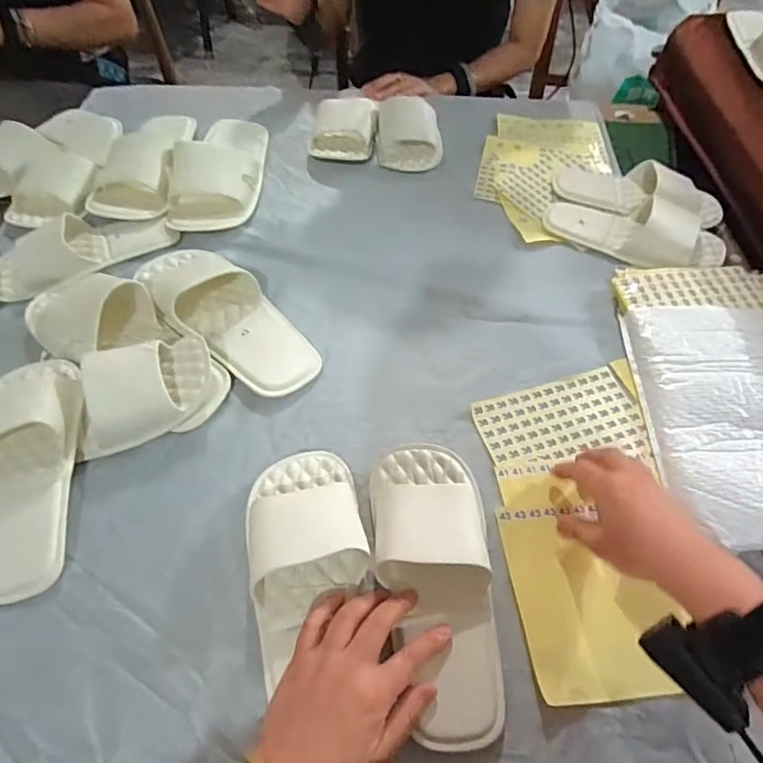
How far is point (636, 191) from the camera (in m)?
0.709
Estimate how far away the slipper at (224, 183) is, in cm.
74.5
